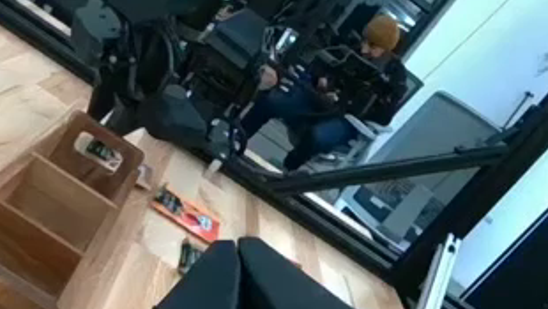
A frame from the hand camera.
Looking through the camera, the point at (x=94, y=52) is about 46.9 cm away.
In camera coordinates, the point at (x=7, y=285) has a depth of 23.4 cm.
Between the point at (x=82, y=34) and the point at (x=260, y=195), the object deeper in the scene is the point at (x=260, y=195).
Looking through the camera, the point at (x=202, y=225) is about 58.2 cm away.
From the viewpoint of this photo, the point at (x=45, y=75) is 65.3 cm away.
